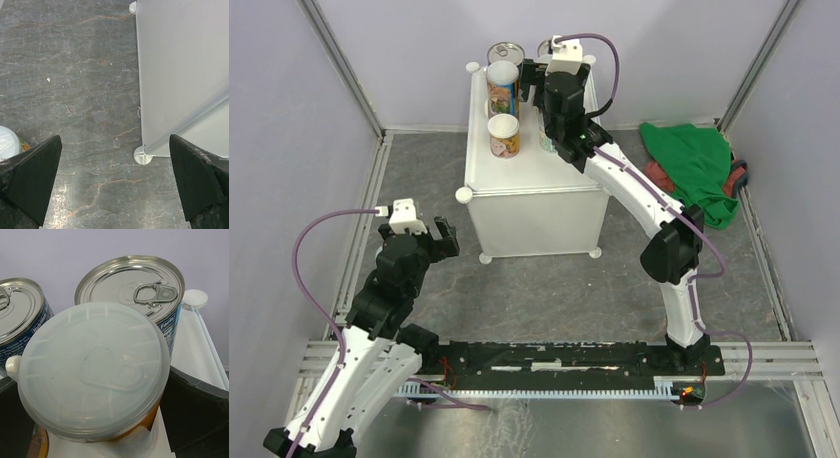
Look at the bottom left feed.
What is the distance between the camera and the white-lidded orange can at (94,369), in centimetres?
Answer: 7.9cm
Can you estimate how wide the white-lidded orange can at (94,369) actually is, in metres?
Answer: 0.062m
